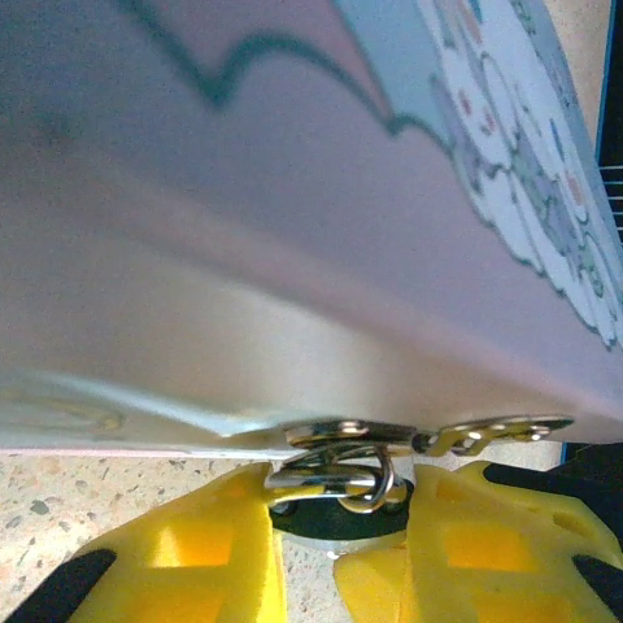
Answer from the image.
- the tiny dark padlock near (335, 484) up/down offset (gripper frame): 0.4 in up
